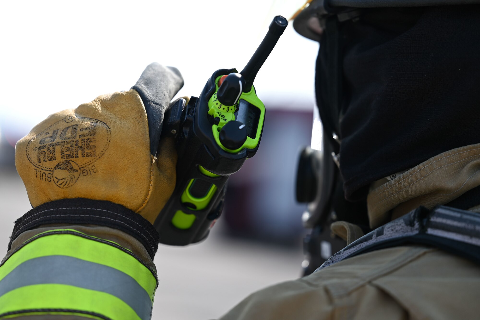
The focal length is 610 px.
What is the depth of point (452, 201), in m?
0.43
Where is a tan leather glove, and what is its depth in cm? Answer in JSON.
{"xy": [106, 148], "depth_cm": 44.9}
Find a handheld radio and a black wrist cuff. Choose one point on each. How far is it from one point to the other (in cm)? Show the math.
Handheld radio: pixel (213, 144), depth: about 43.7 cm
Black wrist cuff: pixel (90, 216), depth: about 42.7 cm
Difference across the image: about 10.0 cm
Depth difference = 43.7 - 42.7 = 1.0 cm
Straight-line distance = sqrt(difference across the image^2 + depth difference^2) = sqrt(10.0^2 + 1.0^2) = 10.0 cm
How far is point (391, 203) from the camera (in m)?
0.46
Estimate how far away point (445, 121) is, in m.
0.45
